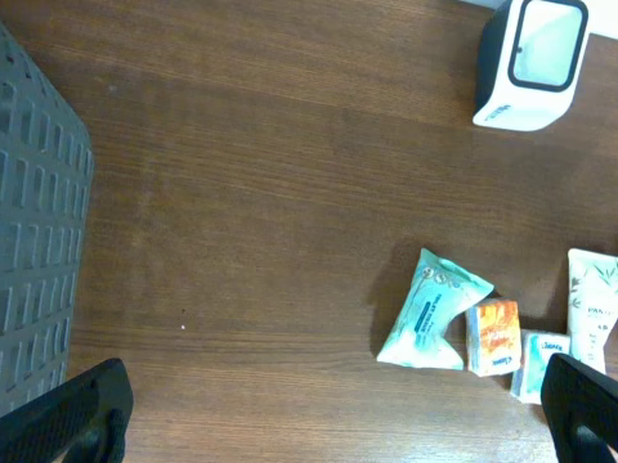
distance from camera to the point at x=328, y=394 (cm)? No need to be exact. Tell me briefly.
About 43 cm from the camera.
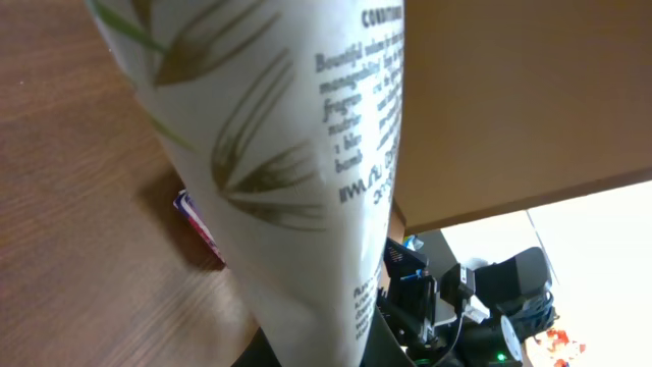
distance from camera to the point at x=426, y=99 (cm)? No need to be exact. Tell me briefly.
About 83 cm from the camera.
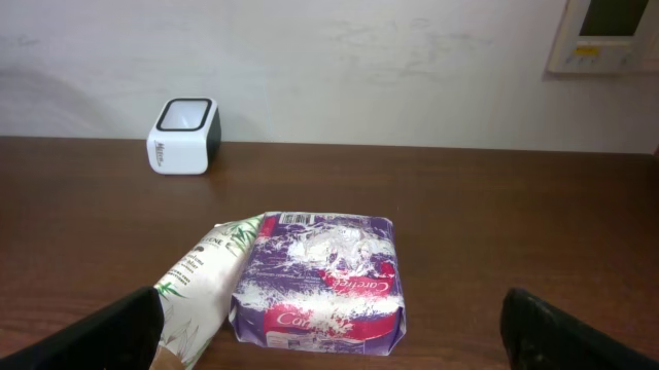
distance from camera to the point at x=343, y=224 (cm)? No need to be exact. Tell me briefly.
About 31 cm from the camera.
